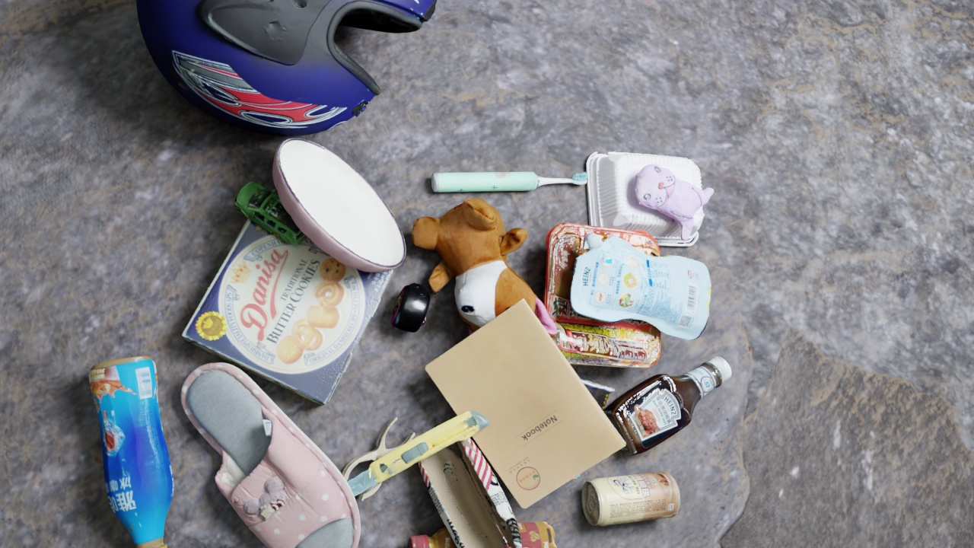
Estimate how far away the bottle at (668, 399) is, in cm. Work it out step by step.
Opposite edges: (619, 432), (729, 364)
Actual span ≈ 17.7 cm
Span in pixels = √((729 - 619)² + (432 - 364)²) = 129 px
Focal length ≈ 700 px
Distance from the camera = focal length × actual span / span in pixels = 700 × 17.7 / 129 = 96.0 cm
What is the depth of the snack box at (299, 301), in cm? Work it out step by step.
Opposite edges: (217, 271), (359, 340)
Actual span ≈ 18.8 cm
Span in pixels = √((359 - 217)² + (340 - 271)²) = 158 px
Distance from the camera = focal length × actual span / span in pixels = 700 × 18.8 / 158 = 83.3 cm
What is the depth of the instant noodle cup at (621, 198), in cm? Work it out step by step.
Opposite edges: (586, 188), (703, 188)
Actual span ≈ 16.6 cm
Span in pixels = 703 - 586 = 117 px
Distance from the camera = focal length × actual span / span in pixels = 700 × 16.6 / 117 = 99.3 cm
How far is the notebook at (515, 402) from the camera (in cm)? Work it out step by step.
Opposite edges: (474, 332), (575, 477)
Actual span ≈ 20.8 cm
Span in pixels = √((575 - 474)² + (477 - 332)²) = 177 px
Distance from the camera = focal length × actual span / span in pixels = 700 × 20.8 / 177 = 82.3 cm
